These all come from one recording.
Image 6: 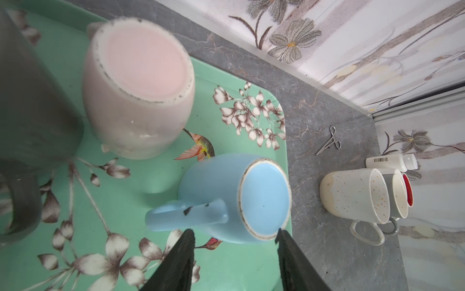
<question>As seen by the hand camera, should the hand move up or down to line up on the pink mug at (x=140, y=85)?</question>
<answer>Up.</answer>
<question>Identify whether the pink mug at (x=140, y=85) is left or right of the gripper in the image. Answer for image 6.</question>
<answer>Left.</answer>
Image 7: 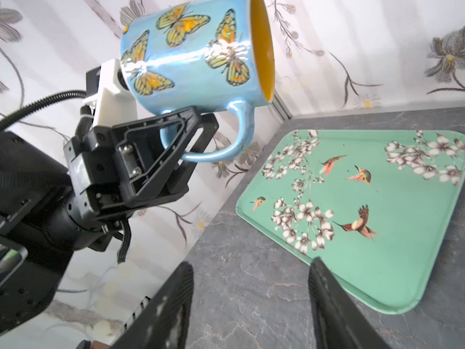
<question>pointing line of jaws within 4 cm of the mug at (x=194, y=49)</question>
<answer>No.</answer>
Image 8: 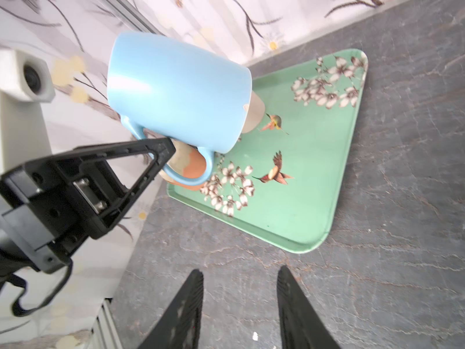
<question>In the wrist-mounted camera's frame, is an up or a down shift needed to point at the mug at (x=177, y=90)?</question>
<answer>Up.</answer>
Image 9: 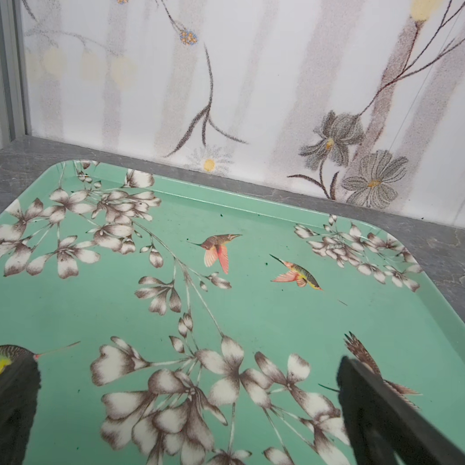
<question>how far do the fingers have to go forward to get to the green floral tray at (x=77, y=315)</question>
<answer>Roughly 10.5 cm.</answer>
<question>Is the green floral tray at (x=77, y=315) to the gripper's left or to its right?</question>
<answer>Left.</answer>
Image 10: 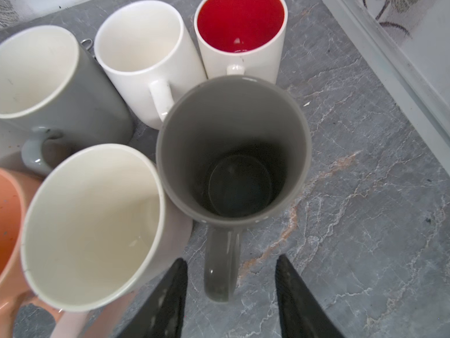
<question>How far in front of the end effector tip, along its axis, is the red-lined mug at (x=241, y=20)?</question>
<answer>Roughly 18.3 cm.</answer>
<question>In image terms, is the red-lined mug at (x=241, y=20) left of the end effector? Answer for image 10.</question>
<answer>No.</answer>
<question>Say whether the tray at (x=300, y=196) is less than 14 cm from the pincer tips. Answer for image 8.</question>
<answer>No.</answer>
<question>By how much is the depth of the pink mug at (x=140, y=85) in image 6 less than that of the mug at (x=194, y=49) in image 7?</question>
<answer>6.2 cm.</answer>
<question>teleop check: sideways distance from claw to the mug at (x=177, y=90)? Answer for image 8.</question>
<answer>Left: 4.5 cm.</answer>
